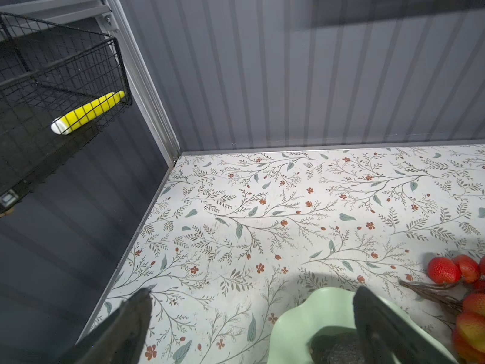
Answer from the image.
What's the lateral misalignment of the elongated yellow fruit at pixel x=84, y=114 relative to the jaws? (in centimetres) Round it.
left 19
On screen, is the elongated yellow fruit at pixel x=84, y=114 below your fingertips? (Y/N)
N.
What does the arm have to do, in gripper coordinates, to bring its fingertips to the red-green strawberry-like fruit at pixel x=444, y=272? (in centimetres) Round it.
right 30, then down 17, then forward 16
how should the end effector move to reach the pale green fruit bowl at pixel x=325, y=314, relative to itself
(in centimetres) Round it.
right 10, then down 19, then forward 12
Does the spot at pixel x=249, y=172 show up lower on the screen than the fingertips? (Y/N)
N.
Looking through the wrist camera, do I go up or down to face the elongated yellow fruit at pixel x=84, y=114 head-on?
up
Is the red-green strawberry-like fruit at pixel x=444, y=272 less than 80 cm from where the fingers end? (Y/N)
Y.
